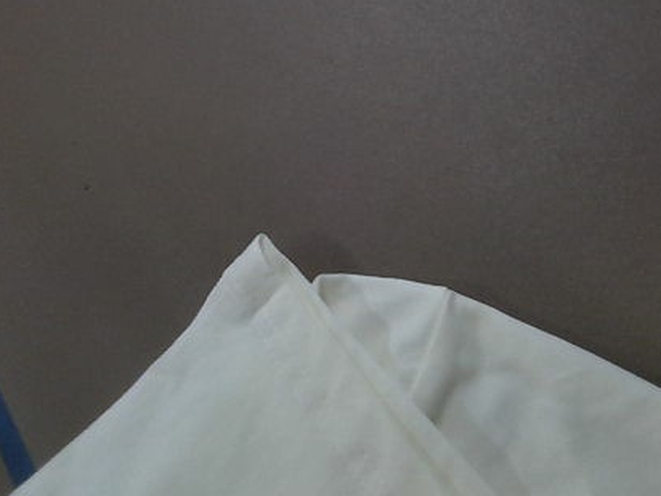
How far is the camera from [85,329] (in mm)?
278

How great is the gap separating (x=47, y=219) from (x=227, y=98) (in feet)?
0.286

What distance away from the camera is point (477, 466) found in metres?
0.221

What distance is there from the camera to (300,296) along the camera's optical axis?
250 mm

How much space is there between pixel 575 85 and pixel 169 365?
0.167m

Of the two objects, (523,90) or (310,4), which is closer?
(523,90)

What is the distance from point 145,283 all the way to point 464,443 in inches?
5.02

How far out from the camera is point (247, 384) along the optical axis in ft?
0.825

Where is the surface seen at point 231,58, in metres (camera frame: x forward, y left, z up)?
(0.286, 0.039, 0.074)

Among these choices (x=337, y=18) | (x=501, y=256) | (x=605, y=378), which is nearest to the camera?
(x=605, y=378)

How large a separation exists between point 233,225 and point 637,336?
13.9 cm

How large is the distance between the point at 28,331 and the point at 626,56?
0.777 ft

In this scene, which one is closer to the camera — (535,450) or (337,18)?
(535,450)

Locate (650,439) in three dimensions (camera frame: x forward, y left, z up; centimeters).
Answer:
(20.9, -8.8, -5.3)

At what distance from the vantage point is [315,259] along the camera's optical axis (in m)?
0.257

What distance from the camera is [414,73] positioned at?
26.1 centimetres

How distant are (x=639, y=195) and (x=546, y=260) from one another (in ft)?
0.113

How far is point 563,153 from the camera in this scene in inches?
9.37

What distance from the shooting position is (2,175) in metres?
0.307

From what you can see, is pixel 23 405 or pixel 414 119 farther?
pixel 23 405

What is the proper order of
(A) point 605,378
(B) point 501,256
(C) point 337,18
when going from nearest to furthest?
(A) point 605,378 → (B) point 501,256 → (C) point 337,18

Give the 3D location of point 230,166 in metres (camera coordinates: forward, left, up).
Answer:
(0.275, 0.037, 0.031)

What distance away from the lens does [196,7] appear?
11.68 inches
